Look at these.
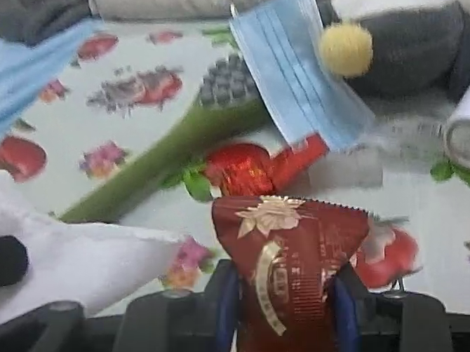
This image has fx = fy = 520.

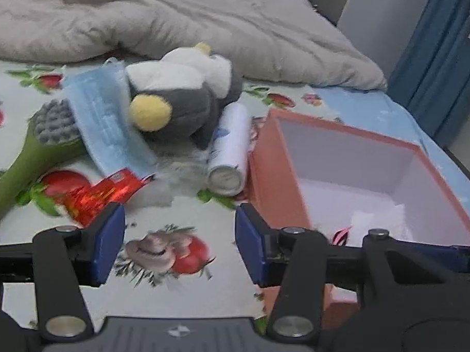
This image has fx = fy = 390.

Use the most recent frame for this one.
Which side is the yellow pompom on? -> left
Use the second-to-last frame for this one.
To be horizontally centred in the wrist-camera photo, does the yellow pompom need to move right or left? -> left
